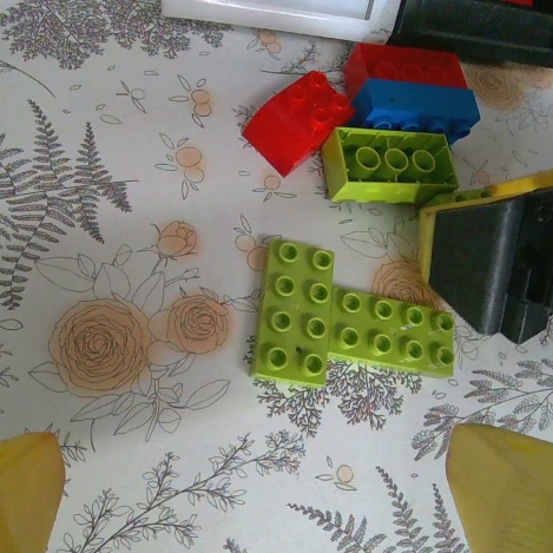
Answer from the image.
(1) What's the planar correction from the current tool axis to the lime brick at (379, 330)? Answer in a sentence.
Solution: Aligning the claw with the lime brick at (379, 330) in the gripper's own frame takes 59 millimeters right and 40 millimeters down.
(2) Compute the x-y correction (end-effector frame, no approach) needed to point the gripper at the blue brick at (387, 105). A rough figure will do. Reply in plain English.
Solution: 67 millimeters right and 53 millimeters up to line up with the blue brick at (387, 105).
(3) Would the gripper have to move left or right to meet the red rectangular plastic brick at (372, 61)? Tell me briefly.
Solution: My answer: right.
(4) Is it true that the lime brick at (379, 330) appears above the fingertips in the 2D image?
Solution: Yes.
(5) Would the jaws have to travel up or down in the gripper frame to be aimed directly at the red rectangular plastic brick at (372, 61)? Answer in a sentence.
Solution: In the end effector's frame, the vertical direction toward the red rectangular plastic brick at (372, 61) is up.
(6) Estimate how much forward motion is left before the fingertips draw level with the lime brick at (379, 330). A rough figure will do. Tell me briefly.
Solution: Something like 112 millimeters.
